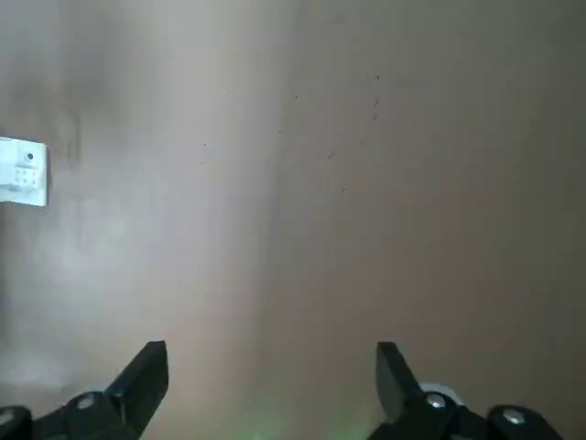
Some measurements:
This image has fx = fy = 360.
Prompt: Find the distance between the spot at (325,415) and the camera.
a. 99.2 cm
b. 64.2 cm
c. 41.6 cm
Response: b

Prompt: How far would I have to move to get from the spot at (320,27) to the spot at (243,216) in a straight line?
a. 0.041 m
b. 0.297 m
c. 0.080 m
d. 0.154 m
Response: b

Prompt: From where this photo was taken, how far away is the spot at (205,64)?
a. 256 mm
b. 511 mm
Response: b

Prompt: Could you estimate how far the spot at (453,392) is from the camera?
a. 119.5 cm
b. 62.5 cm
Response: b

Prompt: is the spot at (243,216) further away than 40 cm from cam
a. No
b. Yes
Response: b

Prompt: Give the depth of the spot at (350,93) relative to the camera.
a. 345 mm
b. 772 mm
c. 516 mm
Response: c

